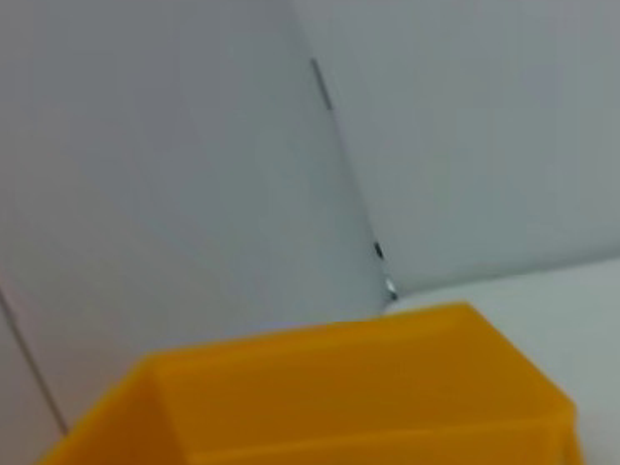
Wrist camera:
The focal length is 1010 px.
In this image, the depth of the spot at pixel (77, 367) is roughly 49.0 cm.
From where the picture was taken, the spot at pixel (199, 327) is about 58.9 cm away.
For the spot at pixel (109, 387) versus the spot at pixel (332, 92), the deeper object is the spot at pixel (332, 92).
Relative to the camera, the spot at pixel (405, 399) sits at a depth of 48.0 cm.
